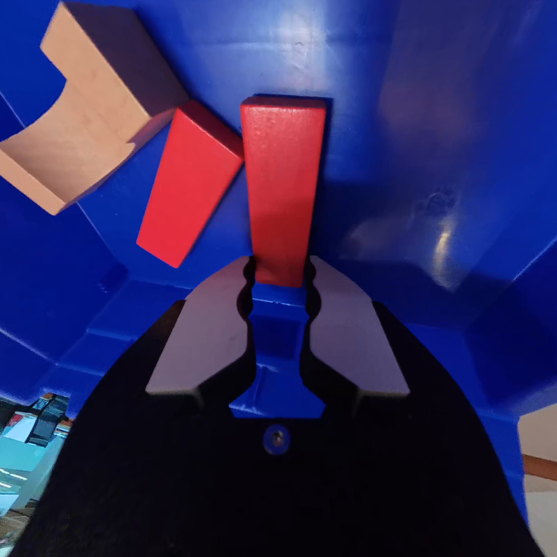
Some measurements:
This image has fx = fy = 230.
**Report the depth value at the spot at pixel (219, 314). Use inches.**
3.4

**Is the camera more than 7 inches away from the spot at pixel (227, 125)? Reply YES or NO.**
NO

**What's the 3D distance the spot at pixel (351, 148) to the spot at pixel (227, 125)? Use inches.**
2.1

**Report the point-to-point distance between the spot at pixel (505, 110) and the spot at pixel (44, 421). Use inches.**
204.1

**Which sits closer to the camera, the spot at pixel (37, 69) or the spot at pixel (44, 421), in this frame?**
spot at pixel (37, 69)

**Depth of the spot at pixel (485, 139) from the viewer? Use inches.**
3.4

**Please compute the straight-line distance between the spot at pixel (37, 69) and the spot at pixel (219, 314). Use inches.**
5.3

